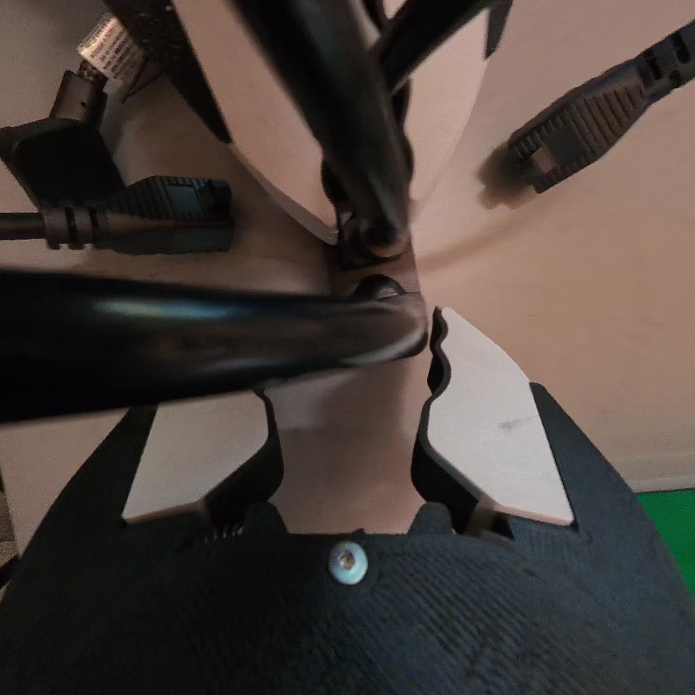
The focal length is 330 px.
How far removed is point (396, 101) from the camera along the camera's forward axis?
0.092 meters

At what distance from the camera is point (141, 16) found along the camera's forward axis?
0.066m

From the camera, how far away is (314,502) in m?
0.185

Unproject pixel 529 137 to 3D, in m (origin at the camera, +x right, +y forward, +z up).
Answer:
(0.076, 0.134, 0.088)

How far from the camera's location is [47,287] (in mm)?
35

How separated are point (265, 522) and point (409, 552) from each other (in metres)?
0.025

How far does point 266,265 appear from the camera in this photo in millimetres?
164

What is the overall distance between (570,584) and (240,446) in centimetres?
6.2

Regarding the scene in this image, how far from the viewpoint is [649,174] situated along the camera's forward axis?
16.4cm

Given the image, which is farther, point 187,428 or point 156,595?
point 187,428

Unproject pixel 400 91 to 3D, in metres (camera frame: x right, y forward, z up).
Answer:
(0.015, 0.089, 0.072)

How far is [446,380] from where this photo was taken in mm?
91

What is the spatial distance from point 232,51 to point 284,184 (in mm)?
34

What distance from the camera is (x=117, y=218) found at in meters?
0.118

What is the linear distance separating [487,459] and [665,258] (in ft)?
0.602

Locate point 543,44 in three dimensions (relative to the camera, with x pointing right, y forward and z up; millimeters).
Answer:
(94, 152, 146)

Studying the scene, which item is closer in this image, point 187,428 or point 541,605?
point 541,605

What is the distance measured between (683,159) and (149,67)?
26.3 cm

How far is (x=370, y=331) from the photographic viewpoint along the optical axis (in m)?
0.051
